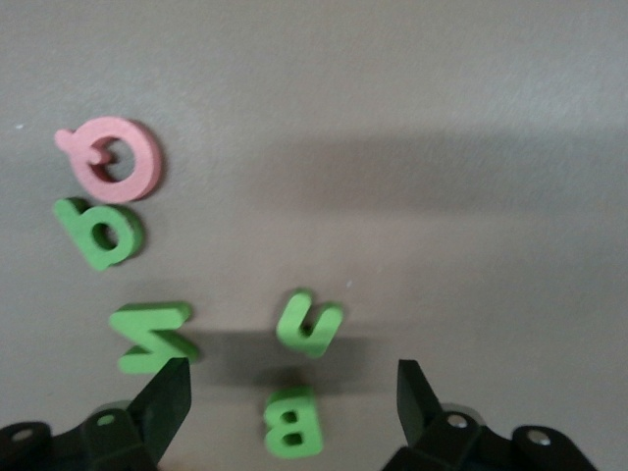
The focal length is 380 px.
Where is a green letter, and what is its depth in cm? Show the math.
Pixel: (290, 417)
Edge pixels: (268, 428), (317, 419)
Size in the image = √((317 - 268)² + (428 - 419)²) = 50 px
Real size ≈ 2.3 cm
Depth = focal length · real size / size in the image = 380 · 2.3 / 50 = 17.5 cm
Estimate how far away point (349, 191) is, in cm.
15.5
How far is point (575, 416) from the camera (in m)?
0.178
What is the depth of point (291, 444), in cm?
17.5
